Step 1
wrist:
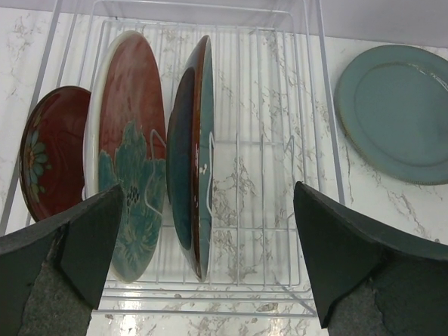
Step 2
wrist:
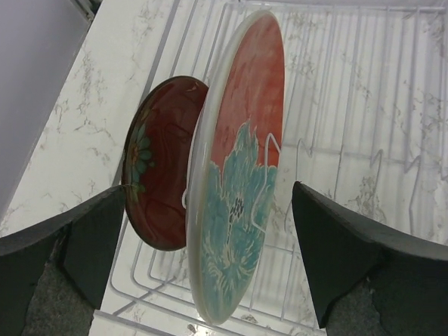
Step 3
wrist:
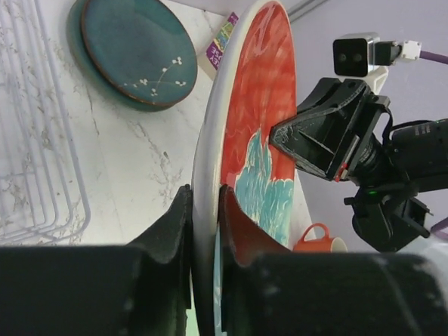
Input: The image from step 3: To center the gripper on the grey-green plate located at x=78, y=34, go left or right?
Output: Left.
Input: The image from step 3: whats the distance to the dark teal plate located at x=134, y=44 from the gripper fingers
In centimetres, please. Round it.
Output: 43 centimeters.
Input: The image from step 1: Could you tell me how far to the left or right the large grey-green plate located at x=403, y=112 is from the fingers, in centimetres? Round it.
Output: Right 28 centimeters.
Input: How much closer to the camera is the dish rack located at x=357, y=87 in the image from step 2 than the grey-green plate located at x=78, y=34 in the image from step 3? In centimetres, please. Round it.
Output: 8 centimeters.
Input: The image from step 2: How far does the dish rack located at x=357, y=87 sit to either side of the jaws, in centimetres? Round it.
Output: Right 18 centimeters.
